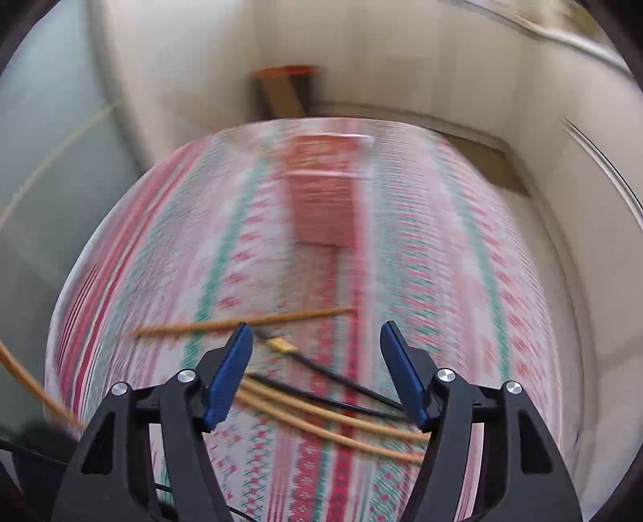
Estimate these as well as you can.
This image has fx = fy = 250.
hey which is further back, the point at (241, 357) or the point at (513, 266)
Tell me briefly. Answer: Looks like the point at (513, 266).
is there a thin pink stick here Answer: No.
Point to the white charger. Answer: I can't spot any white charger.
quick q: the point at (204, 95) farther from cam than the pink basket? Answer: Yes.
